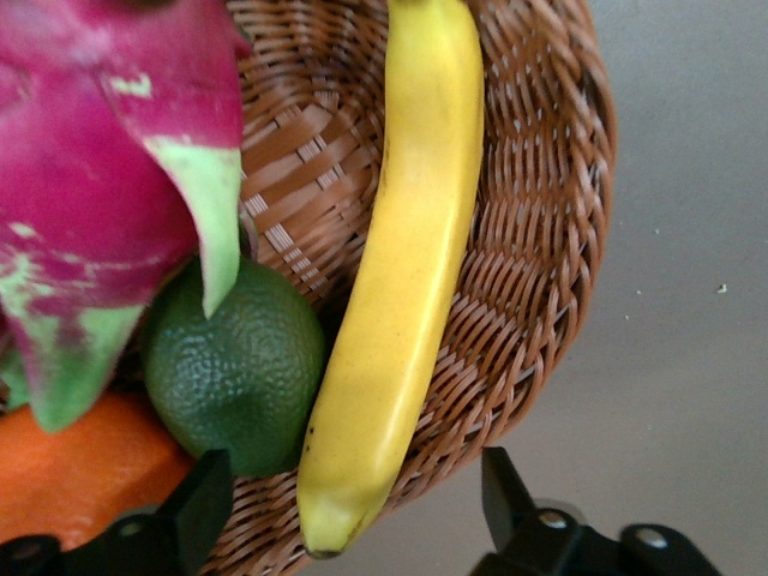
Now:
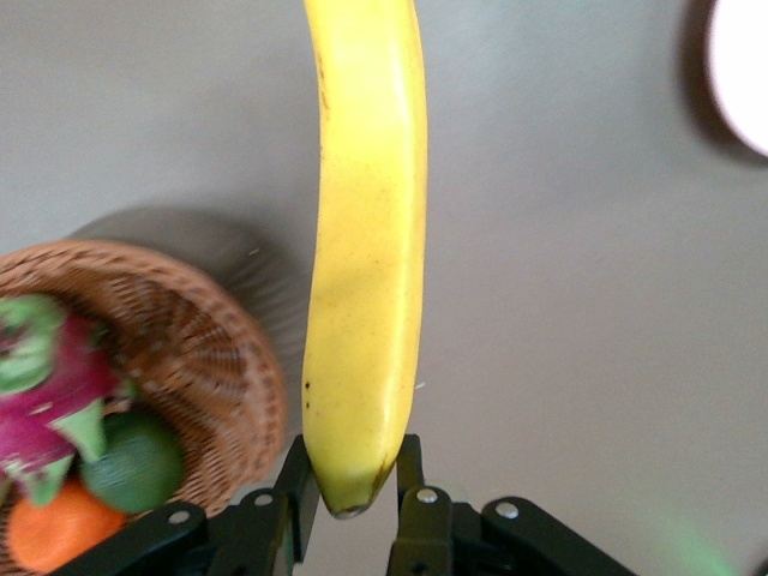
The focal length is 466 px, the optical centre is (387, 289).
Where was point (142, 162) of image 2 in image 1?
out of view
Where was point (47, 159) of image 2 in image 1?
out of view
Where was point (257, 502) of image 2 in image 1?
on the gripper
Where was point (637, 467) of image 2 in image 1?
out of view
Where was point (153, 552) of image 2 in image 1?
on the gripper
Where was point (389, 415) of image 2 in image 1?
moved
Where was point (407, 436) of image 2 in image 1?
on the gripper
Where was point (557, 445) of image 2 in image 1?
out of view
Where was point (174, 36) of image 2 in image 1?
out of view
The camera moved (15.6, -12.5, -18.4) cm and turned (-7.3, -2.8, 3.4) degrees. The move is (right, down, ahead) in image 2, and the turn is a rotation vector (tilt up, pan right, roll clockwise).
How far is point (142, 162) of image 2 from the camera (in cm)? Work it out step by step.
Same point in image 1: out of view, so can't triangulate
Estimated depth ≈ 33.8 cm
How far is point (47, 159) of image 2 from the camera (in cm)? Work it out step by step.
Same point in image 1: out of view, so can't triangulate
Estimated depth ≈ 33.2 cm
